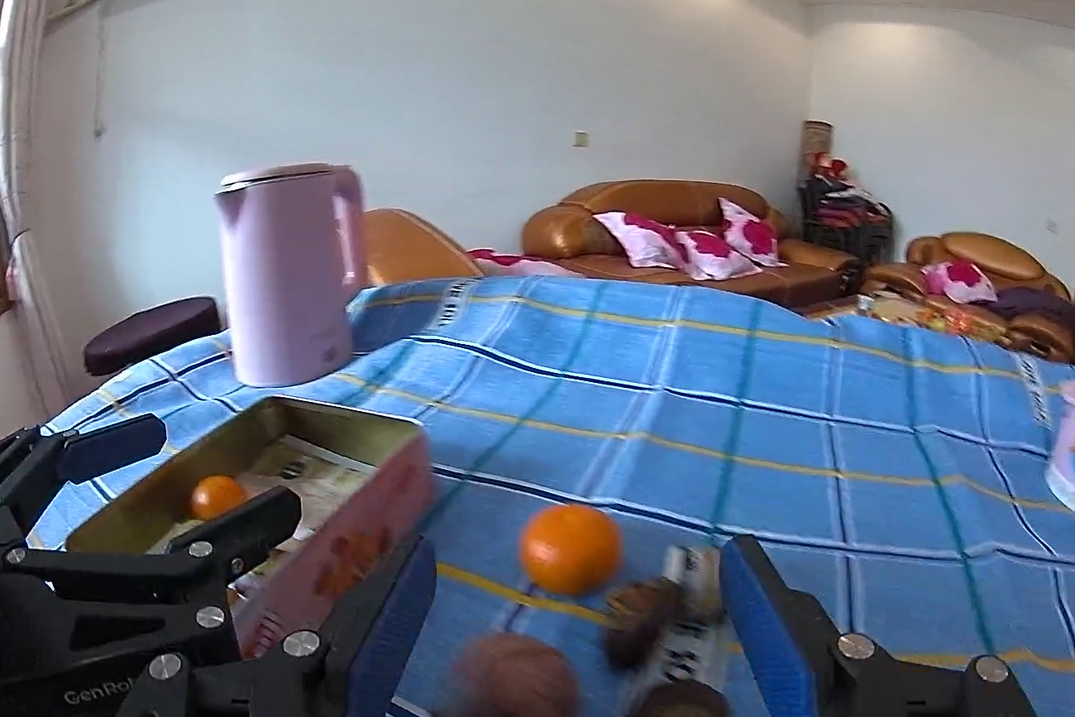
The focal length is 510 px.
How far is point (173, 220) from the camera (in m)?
1.534
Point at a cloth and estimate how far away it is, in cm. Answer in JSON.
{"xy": [883, 456], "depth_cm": 32.3}
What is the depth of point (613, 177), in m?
2.797
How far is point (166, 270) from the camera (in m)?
1.585
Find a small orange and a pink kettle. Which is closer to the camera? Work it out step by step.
Small orange: at (570, 549), depth ≈ 22.0 cm
Pink kettle: at (290, 225), depth ≈ 39.3 cm
Compare the depths: 22.0 < 39.3
Answer: small orange
